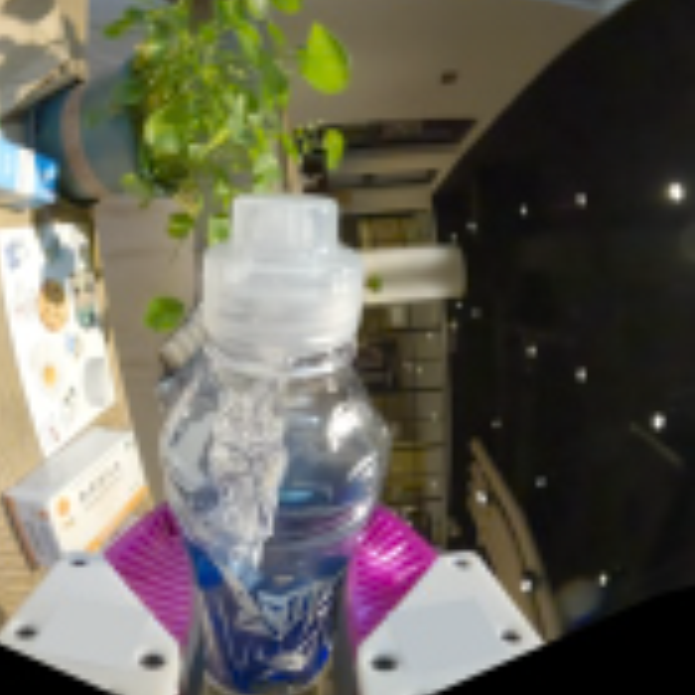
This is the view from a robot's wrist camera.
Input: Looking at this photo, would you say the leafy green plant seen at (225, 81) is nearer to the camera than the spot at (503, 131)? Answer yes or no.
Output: yes
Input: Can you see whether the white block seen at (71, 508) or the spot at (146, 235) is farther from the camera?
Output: spot at (146, 235)
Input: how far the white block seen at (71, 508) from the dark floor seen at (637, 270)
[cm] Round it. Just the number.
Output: 258
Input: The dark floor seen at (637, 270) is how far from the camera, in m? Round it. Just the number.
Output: 1.98
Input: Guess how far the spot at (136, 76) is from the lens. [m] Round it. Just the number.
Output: 0.28
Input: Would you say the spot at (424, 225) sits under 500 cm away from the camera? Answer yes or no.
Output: no
